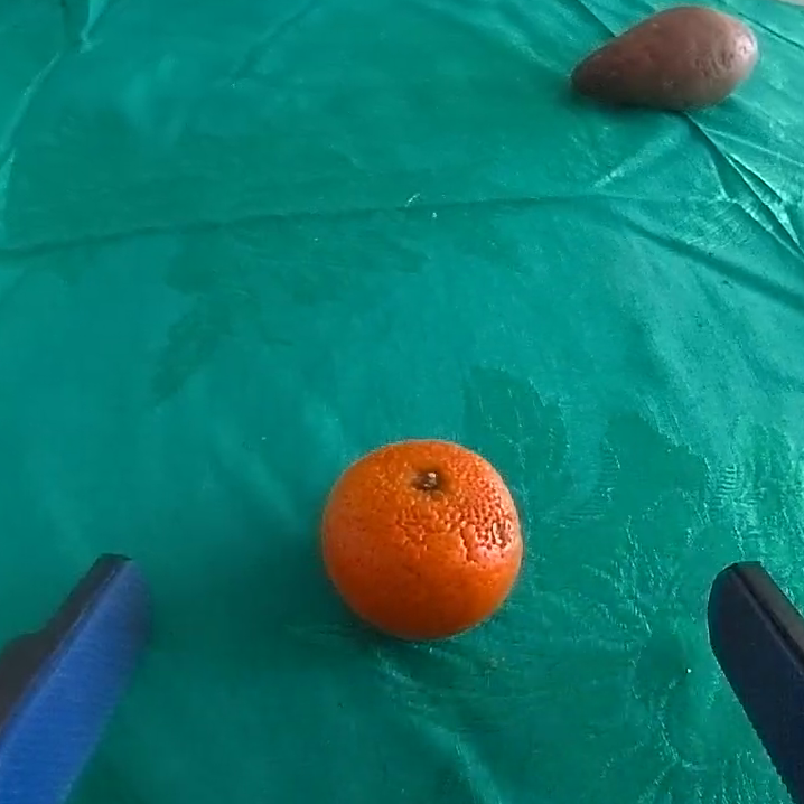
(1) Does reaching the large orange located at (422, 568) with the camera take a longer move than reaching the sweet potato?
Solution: no
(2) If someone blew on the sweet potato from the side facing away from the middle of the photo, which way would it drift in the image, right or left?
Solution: left
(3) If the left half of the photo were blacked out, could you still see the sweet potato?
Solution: yes
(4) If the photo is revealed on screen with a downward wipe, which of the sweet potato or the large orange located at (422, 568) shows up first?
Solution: the sweet potato
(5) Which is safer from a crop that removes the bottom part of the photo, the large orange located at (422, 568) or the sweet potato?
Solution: the sweet potato
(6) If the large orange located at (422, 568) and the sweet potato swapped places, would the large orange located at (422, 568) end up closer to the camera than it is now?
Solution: no
